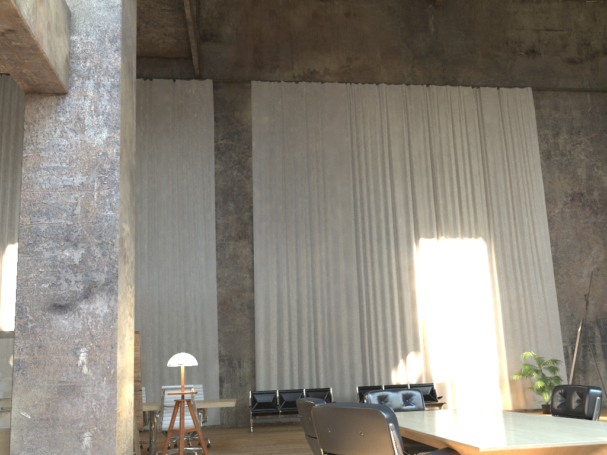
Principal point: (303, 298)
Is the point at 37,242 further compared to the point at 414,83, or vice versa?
the point at 414,83

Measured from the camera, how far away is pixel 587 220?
1403 centimetres

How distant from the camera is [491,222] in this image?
530 inches

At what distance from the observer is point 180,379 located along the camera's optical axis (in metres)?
12.0

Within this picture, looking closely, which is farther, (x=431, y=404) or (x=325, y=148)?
(x=325, y=148)

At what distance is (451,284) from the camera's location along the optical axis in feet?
43.1

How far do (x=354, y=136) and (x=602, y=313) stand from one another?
26.1ft

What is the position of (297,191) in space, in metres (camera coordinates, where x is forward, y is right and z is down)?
(13.02, -0.14, -2.67)

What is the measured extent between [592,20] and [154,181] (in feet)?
43.6

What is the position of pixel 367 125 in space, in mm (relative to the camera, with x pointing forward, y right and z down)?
(13539, 1656, -4488)

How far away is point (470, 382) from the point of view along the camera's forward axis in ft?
41.9

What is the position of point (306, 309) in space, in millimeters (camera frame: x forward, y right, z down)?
(12669, 79, 283)

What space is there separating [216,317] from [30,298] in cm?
855

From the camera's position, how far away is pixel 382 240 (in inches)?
515

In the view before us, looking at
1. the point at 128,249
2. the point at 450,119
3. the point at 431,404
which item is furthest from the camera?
the point at 450,119

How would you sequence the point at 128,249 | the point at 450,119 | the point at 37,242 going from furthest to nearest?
the point at 450,119 > the point at 128,249 > the point at 37,242

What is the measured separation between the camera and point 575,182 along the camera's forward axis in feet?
46.5

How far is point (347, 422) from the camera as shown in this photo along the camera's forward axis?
264 cm

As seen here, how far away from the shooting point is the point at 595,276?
13792 mm

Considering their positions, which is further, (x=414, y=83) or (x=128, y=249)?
(x=414, y=83)

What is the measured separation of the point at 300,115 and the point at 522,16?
287 inches

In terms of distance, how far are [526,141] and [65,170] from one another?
43.0 feet

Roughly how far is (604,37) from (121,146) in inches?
636
